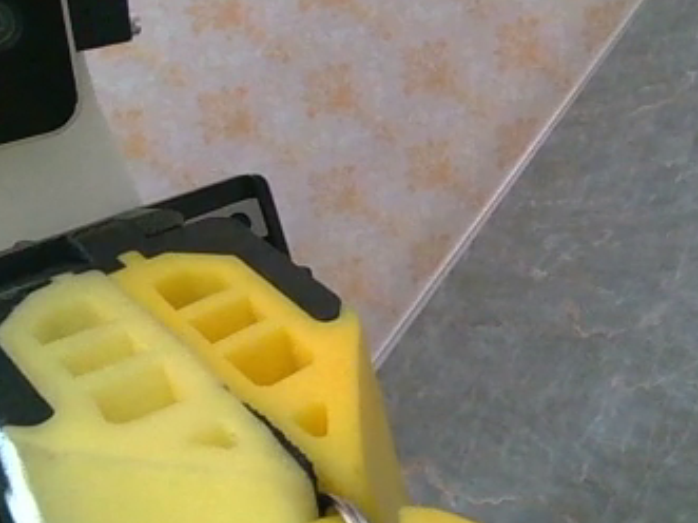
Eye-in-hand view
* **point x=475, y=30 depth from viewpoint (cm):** 75
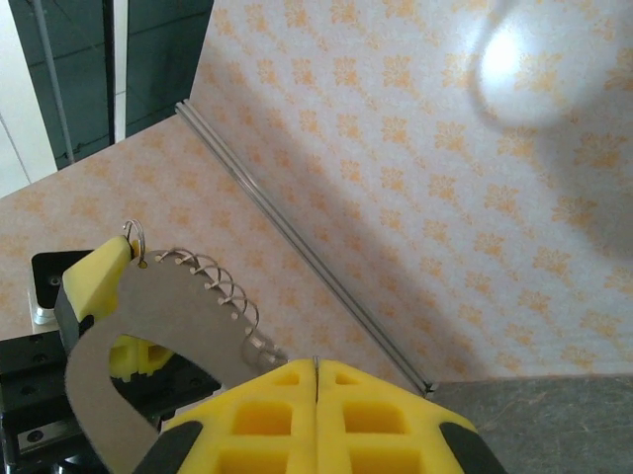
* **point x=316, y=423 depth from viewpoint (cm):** 6
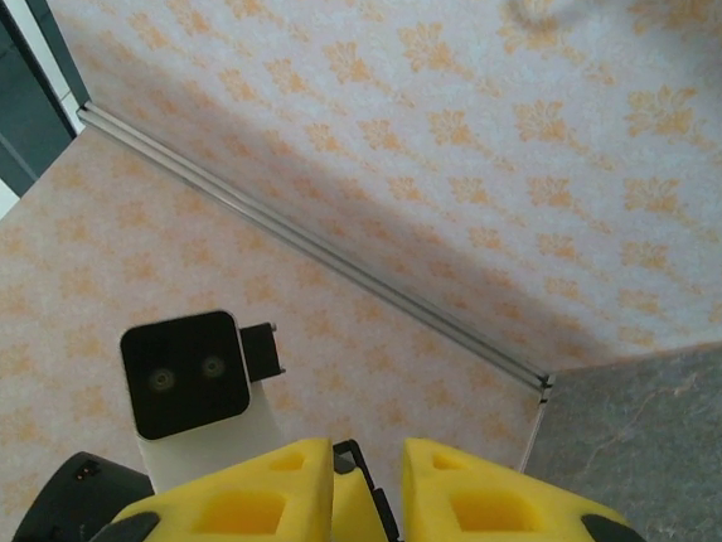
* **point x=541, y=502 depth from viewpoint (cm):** 7
